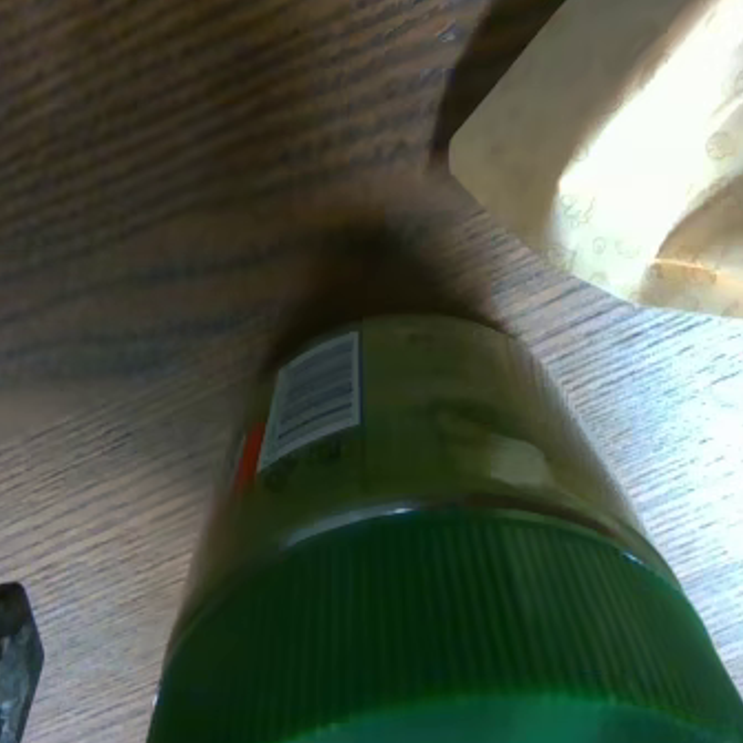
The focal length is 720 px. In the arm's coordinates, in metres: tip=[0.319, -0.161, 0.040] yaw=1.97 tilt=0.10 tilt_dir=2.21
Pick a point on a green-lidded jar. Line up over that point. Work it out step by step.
Green-lidded jar: at (436, 607)
Going straight down, the gripper lands at: (389, 436)
Offset right in the picture: about -0.001 m
Offset up in the picture: about 0.024 m (measured in the arm's xy plane; from this camera angle, the point appears below the landing spot)
Picture right, in the arm's axes = (cos(yaw), sin(yaw)) = (cos(1.97), sin(1.97)) = (-0.389, 0.921)
Picture up, in the arm's axes = (-sin(yaw), cos(yaw)) = (-0.921, -0.389)
Move = offset right * picture right + offset up * picture up = -0.001 * (-0.389, 0.921) + 0.024 * (-0.921, -0.389) = (-0.022, -0.010) m
Goal = tip + move = (0.319, -0.161) + (-0.022, -0.010) = (0.297, -0.171) m
Length of the move = sqrt((-0.022)^2 + (-0.010)^2) = 0.024 m
Already lined up (within 0.02 m)? 0.024 >= 0.02, so no
